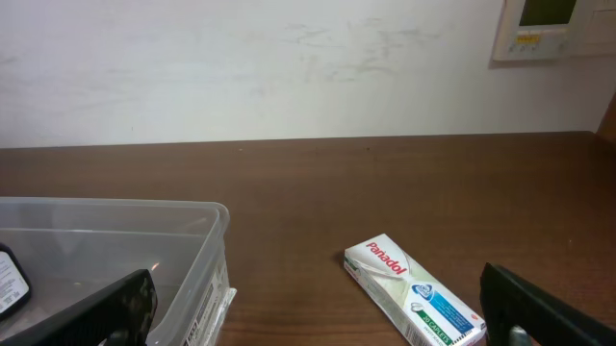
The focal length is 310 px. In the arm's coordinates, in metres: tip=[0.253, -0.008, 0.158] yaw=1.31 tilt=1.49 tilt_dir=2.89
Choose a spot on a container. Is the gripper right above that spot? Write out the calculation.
Container: at (82, 241)
Going straight down, the gripper lands: below the picture
Gap right in the picture: about -0.214 m
Gap up in the picture: about 0.154 m
Picture right, in the arm's axes = (cos(yaw), sin(yaw)) = (cos(1.31), sin(1.31)) = (0.258, 0.966)
Picture up, in the arm's axes = (-sin(yaw), cos(yaw)) = (-0.966, 0.258)
Move = gap right * picture right + gap up * picture up = -0.214 * (0.258, 0.966) + 0.154 * (-0.966, 0.258) = (-0.204, -0.167) m
New position = tip + move = (0.253, -0.008) + (-0.204, -0.167) = (0.049, -0.175) m
Length of the move = sqrt((-0.204)^2 + (-0.167)^2) = 0.264 m
Lined up (within 0.02 m)? 0.264 >= 0.02, so no
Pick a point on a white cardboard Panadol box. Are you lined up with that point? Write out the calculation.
White cardboard Panadol box: at (433, 318)
Going straight down, the gripper lands: below the picture
Gap right in the picture: about 0.093 m
Gap up in the picture: about 0.088 m
Picture right, in the arm's axes = (cos(yaw), sin(yaw)) = (cos(1.31), sin(1.31)) = (0.258, 0.966)
Picture up, in the arm's axes = (-sin(yaw), cos(yaw)) = (-0.966, 0.258)
Move = gap right * picture right + gap up * picture up = 0.093 * (0.258, 0.966) + 0.088 * (-0.966, 0.258) = (-0.061, 0.113) m
New position = tip + move = (0.253, -0.008) + (-0.061, 0.113) = (0.192, 0.105) m
Length of the move = sqrt((-0.061)^2 + 0.113^2) = 0.128 m
Lined up (within 0.02 m)? 0.128 >= 0.02, so no
